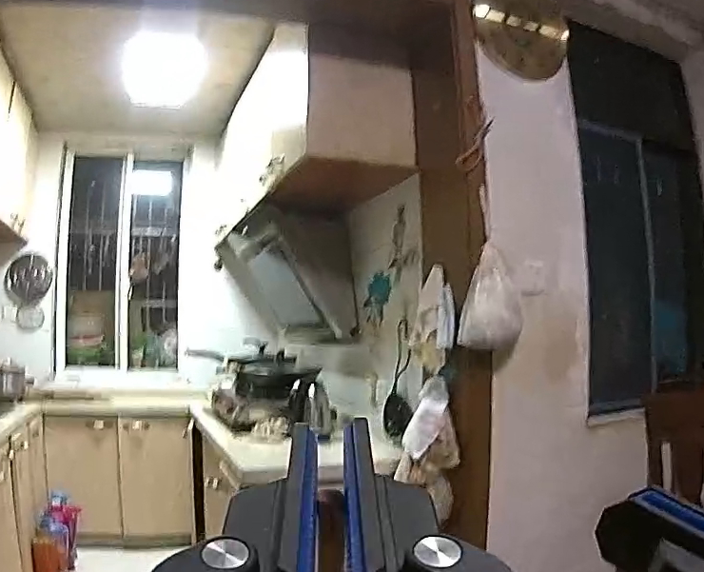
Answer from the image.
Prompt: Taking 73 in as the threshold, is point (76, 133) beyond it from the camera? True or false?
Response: True

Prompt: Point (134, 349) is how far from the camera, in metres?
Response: It's roughly 3.298 m from the lens.

